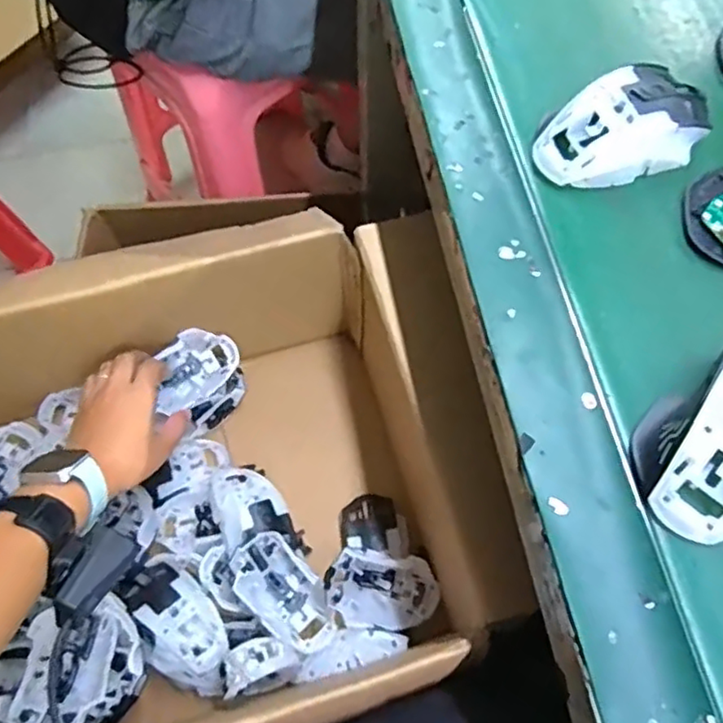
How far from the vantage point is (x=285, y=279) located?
626 millimetres

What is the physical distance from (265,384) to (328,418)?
0.087 m

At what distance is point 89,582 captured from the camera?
17.98 inches

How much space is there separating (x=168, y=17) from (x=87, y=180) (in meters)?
0.970

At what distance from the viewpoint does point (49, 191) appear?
1.577m

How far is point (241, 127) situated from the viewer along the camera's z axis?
2.982ft

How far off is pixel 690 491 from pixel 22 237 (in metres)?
1.212

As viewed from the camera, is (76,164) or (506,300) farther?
(76,164)

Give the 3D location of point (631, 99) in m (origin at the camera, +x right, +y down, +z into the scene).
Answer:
(0.169, -0.164, 0.398)

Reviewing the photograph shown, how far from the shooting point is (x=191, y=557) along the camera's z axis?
61.8cm

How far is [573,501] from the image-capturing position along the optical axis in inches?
13.02

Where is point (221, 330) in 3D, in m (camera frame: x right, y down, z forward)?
(-0.150, -0.034, 0.680)

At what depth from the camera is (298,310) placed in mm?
693

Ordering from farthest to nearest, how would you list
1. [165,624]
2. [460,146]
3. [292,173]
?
1. [292,173]
2. [165,624]
3. [460,146]

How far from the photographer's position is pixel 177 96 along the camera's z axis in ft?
2.942

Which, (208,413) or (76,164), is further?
(76,164)

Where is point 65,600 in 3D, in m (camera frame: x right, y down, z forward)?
(-0.204, 0.165, 0.438)

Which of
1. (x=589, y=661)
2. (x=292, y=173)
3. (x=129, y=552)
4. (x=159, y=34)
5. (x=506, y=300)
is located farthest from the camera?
(x=292, y=173)

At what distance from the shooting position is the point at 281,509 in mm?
637

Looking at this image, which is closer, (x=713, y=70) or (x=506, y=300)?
(x=506, y=300)

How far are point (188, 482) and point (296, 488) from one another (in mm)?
124

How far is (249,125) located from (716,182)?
678 mm

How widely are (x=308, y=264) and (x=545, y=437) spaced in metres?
0.331
